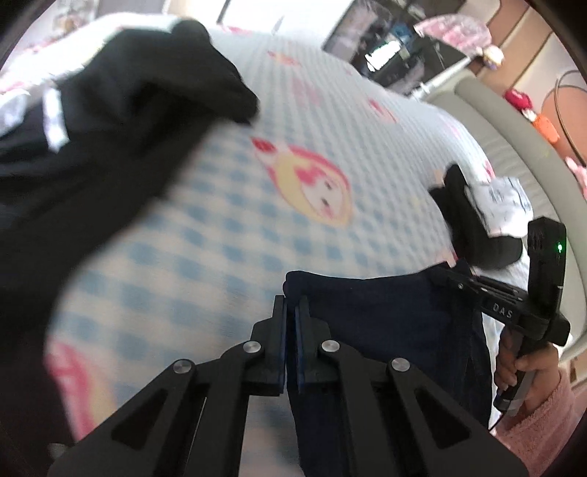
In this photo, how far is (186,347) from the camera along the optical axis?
0.105 metres

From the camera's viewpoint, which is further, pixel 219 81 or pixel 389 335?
pixel 219 81

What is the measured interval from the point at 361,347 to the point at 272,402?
2.91 inches

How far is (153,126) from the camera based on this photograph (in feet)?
0.510

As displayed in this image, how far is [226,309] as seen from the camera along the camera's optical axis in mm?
129

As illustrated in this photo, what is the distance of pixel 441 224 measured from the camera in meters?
0.358

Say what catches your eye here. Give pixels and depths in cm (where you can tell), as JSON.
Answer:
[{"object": "blanket", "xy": [228, 228], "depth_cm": 16.8}, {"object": "pink fuzzy sleeve", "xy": [543, 415]}, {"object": "navy garment", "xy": [385, 330], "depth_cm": 15.8}]

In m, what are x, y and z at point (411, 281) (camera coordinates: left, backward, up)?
(-0.120, -0.197, -0.038)

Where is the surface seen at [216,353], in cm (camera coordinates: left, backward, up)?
(4.1, -11.2, -6.2)

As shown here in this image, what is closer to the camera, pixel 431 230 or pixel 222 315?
pixel 222 315

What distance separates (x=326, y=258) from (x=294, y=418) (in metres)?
0.130

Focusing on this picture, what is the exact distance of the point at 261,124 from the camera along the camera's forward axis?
0.901 feet

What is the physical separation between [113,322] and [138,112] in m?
0.177

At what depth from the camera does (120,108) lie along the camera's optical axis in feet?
0.430

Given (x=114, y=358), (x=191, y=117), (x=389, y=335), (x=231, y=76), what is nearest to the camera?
(x=114, y=358)

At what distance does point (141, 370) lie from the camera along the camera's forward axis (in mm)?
84

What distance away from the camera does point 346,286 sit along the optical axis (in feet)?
0.538

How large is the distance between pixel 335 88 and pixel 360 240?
54.3 cm
